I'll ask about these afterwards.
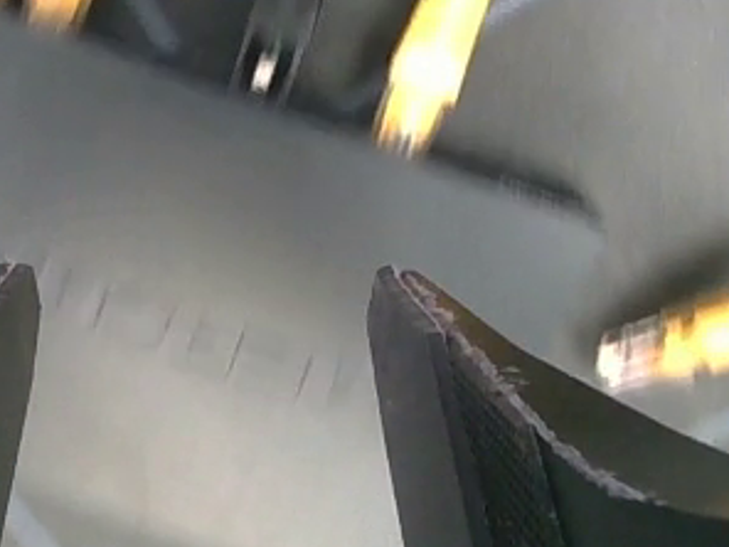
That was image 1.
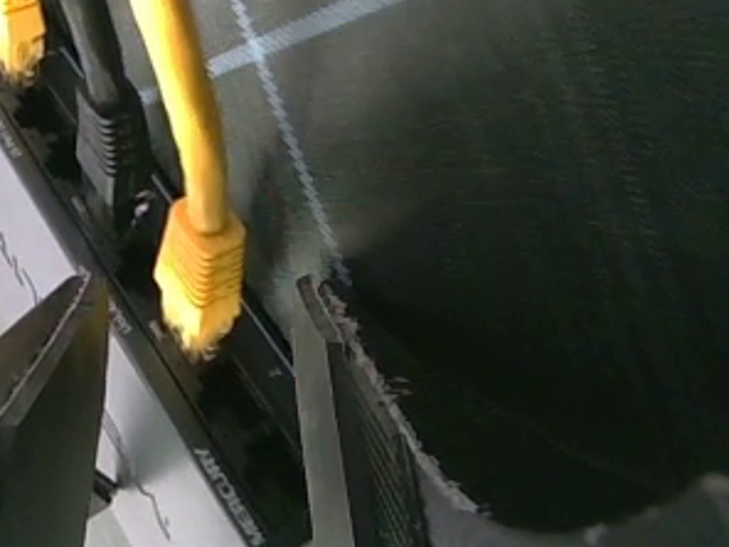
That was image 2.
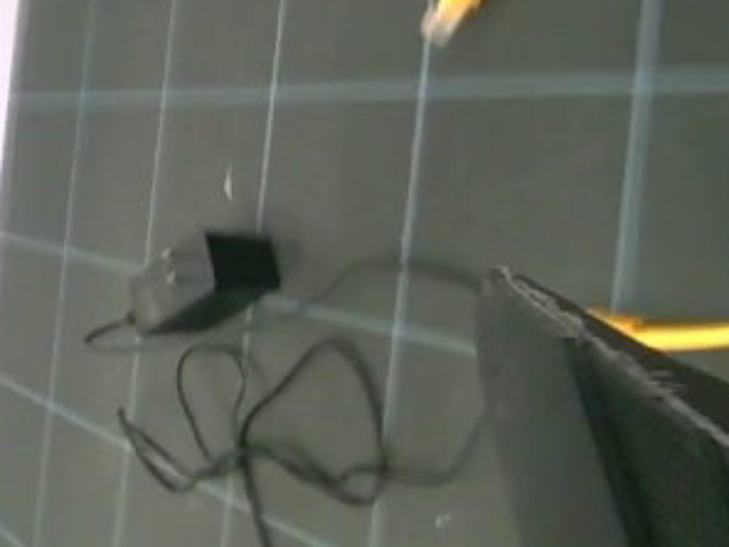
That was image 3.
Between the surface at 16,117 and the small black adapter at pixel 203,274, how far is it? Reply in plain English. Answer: The distance is about 345 millimeters.
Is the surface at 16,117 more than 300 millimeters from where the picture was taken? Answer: Yes
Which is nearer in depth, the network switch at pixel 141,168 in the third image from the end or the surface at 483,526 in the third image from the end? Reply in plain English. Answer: The surface at 483,526 in the third image from the end is the nearer one.
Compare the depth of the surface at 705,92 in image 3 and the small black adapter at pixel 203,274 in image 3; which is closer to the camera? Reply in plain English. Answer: The closer one is the surface at 705,92 in image 3.
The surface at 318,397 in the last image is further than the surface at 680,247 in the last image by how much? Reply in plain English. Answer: by 124 millimeters
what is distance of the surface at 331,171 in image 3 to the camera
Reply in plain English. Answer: I'd say 472 millimeters.
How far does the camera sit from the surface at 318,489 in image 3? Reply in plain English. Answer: It's about 472 millimeters away.
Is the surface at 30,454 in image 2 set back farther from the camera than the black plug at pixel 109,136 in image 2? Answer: No
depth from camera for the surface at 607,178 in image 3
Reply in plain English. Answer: I'd estimate 370 millimeters.
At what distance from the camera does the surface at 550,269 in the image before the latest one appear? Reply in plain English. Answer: The surface at 550,269 in the image before the latest one sits about 107 millimeters away.
